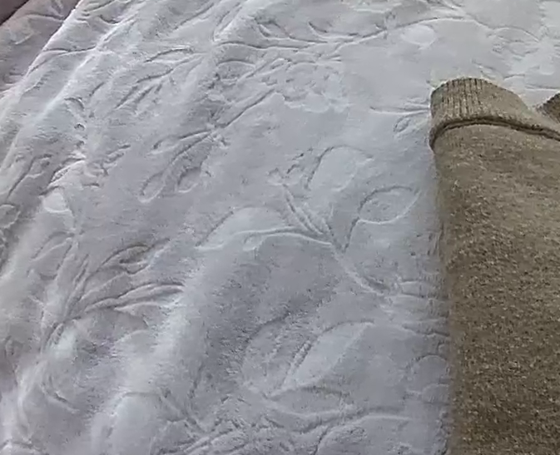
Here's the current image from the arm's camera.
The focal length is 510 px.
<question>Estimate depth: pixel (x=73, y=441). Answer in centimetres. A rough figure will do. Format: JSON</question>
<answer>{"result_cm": 22}</answer>
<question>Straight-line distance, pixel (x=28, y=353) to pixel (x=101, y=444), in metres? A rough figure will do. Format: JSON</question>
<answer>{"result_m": 0.07}</answer>
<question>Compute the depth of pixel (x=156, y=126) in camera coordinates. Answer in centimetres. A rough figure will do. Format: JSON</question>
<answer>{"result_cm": 29}</answer>
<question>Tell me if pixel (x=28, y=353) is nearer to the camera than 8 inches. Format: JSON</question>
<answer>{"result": false}</answer>
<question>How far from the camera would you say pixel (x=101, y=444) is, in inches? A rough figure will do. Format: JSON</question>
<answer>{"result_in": 9}</answer>
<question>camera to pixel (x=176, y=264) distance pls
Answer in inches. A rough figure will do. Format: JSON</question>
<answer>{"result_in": 10}</answer>
